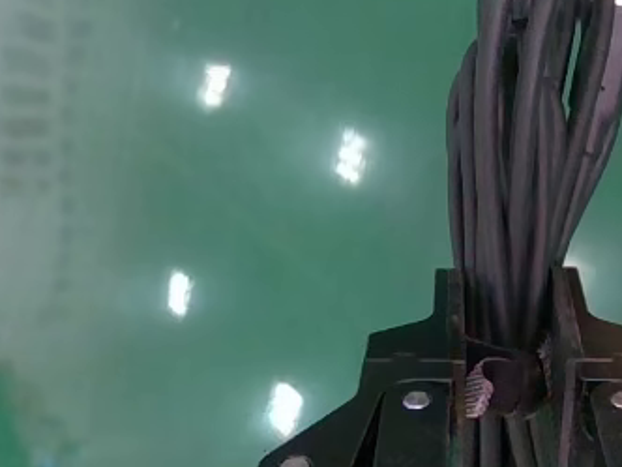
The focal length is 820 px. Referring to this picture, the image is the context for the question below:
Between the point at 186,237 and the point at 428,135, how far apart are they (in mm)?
431

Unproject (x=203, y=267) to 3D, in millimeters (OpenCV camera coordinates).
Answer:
(-117, 40, 968)

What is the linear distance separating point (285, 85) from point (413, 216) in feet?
0.728

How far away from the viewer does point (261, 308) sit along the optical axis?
2.849 ft

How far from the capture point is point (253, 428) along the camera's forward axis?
0.898 meters

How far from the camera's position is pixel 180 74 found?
0.993m

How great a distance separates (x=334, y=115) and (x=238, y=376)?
32.6cm

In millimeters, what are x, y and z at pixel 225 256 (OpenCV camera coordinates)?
(-88, 26, 923)

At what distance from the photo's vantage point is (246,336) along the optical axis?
2.940 feet

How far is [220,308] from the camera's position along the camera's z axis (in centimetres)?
94.1

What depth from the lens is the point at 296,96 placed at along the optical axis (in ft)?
2.614

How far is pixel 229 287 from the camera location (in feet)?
3.028

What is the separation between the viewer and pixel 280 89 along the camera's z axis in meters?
0.821

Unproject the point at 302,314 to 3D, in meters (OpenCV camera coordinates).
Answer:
(-0.005, 0.079, 0.803)

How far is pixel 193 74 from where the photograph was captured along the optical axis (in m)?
0.970

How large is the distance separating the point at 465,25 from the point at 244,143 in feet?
1.101
